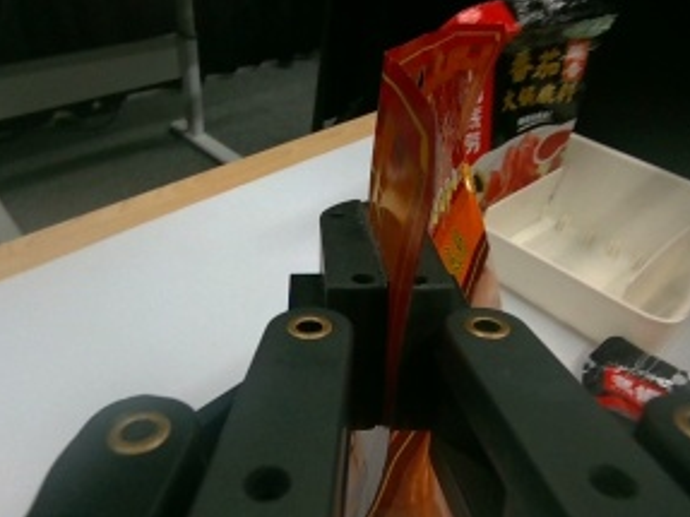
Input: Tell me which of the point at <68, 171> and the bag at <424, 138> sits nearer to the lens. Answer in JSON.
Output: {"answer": "bag at <424, 138>"}
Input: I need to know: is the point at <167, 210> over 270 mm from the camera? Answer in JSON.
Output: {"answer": true}
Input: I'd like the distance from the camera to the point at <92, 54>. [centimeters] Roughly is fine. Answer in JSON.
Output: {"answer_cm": 166}
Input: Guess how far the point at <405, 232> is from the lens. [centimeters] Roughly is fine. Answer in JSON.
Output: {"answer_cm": 9}
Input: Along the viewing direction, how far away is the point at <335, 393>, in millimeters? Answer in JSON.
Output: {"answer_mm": 63}
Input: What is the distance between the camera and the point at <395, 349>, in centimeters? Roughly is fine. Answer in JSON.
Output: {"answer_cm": 8}
